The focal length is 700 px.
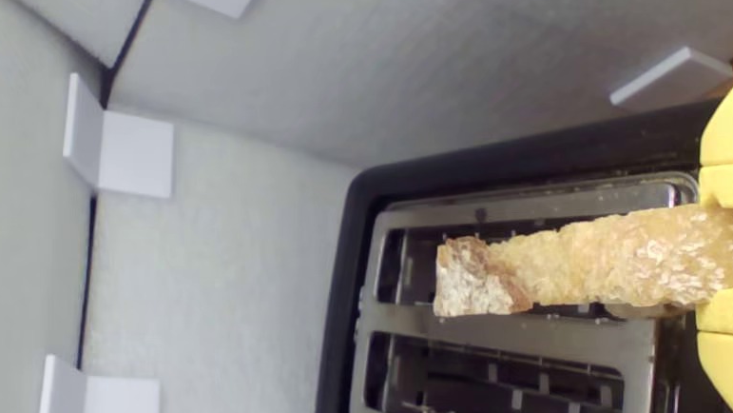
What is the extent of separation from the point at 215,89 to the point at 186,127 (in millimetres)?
49

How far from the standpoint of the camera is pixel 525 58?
580 mm

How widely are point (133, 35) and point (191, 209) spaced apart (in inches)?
5.67

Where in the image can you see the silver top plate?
(555, 335)

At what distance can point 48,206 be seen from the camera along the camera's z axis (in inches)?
19.10

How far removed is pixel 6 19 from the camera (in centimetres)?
48.6

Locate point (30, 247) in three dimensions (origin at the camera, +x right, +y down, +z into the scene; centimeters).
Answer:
(-22.3, 2.7, 46.0)

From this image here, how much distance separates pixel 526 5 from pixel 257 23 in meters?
0.19

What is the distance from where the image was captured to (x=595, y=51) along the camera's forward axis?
57.8 centimetres

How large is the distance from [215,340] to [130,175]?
0.15 meters

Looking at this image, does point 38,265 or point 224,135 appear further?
point 224,135

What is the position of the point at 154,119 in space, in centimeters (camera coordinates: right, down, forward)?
(-18.4, -7.6, 61.5)

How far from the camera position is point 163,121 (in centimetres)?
61.4

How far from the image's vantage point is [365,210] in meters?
0.53

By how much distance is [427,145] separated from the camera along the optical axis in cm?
68.8

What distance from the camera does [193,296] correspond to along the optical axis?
1.846 ft
